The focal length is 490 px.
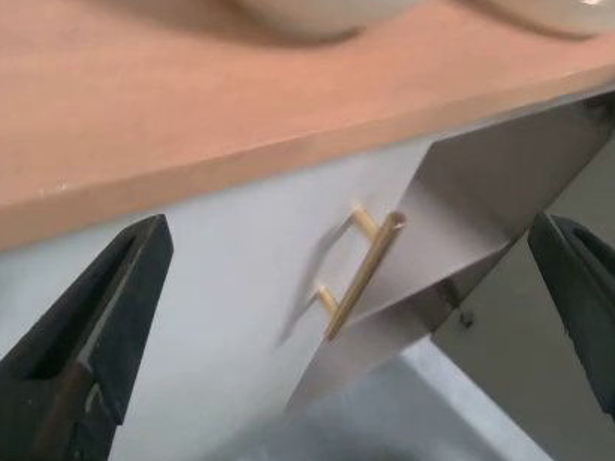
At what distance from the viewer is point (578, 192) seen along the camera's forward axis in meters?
0.626

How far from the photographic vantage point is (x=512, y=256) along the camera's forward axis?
2.470 feet

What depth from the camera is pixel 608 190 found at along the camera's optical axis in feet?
1.963

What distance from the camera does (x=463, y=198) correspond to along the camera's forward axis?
0.743m

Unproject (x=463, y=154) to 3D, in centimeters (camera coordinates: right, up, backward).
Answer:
(23.7, 11.4, -73.6)

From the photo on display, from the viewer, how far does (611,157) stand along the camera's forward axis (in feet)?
1.907

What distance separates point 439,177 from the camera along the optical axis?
76.1 centimetres

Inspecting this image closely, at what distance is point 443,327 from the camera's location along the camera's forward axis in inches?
37.38

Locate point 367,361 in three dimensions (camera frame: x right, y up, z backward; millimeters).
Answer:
(116, -250, -919)

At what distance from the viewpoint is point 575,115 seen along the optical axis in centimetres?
59.8

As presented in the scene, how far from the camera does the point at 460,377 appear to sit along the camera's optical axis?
1.009 m

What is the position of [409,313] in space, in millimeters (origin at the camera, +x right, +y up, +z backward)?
(214, -173, -1004)
